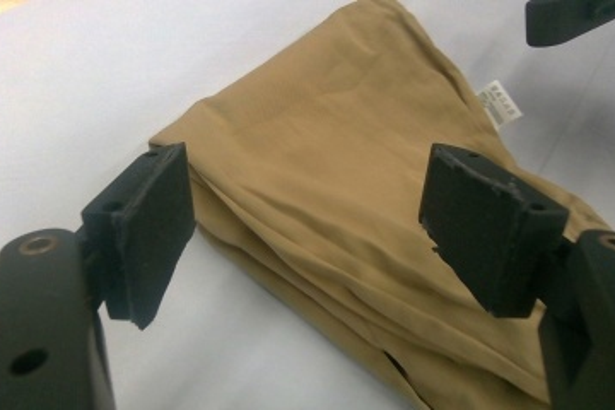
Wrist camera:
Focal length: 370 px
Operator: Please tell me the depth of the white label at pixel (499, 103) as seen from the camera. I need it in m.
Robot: 0.214
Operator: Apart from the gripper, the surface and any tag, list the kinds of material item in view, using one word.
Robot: Fabric
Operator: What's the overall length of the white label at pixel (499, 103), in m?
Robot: 0.027
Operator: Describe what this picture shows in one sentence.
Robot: An open black gripper is positioned over a crumpled tan piece of fabric with a small white label, lying on a pale surface.
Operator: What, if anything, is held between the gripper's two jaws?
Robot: Nothing, the jaws are open
